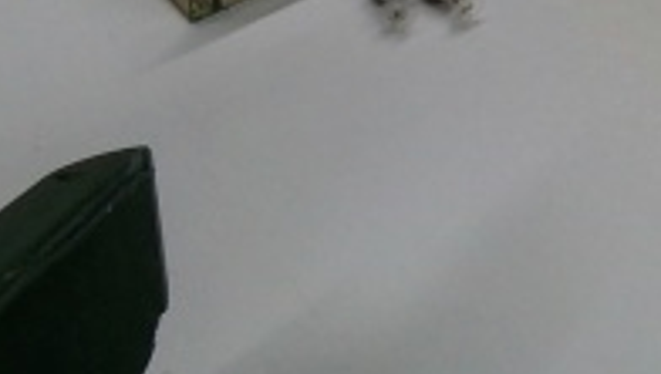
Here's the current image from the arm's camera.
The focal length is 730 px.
Input: From the camera's viewpoint, is point 59,311 closer in than point 494,321? (Y/N)
Output: Y.
Input: How far away from the viewer does point 639,244 sit? Answer in centimeters. Roughly is fine.
Output: 15 centimetres or so.
Input: Point 362,146 is how far from the camera? Answer in centimeters. Roughly is fine.
Output: It's 17 centimetres away.
Input: Which has the lower depth value, point 355,227 or point 601,102?
Output: It's point 355,227.
Input: Please verify whether the lens is less than 10 centimetres from point 1,1. (Y/N)
Output: N.
Input: How distant is point 639,244 from point 355,227? Answer in centimeters. Roughly is fine.
Output: Best guess: 6 centimetres.
